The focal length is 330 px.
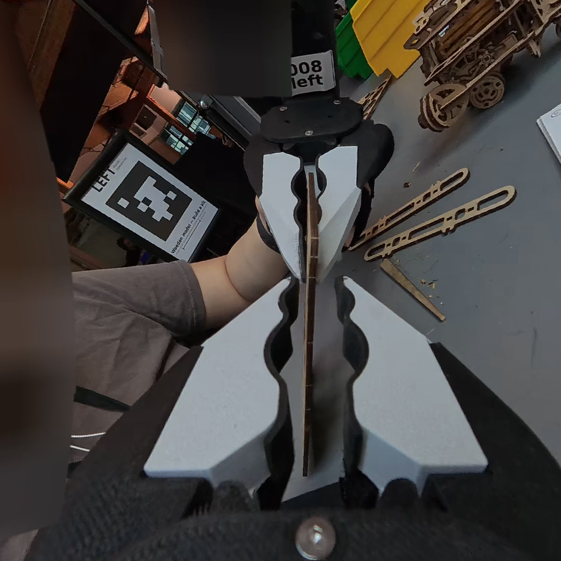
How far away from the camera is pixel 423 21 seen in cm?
26.3

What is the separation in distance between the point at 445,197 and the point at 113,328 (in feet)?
1.229

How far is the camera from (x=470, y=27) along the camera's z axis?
258 millimetres

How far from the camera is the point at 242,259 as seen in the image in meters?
0.457

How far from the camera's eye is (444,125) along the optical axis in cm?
27.3

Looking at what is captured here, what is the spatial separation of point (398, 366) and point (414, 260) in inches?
7.09

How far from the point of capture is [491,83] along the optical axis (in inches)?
10.36

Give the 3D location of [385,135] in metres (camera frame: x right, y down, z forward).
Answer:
(0.130, -0.174, 0.407)

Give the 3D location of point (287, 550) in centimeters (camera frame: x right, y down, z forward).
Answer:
(0.1, 4.0, 4.6)

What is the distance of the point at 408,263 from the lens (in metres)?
0.249

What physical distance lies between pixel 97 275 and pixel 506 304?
45.7 centimetres

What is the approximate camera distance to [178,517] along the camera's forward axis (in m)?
0.056

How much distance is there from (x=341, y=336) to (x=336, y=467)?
4.04 inches

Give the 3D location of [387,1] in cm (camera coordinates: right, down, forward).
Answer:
(15.0, -37.6, 47.1)

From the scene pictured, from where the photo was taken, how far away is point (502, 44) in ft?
0.809

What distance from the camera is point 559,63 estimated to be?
23.6 centimetres
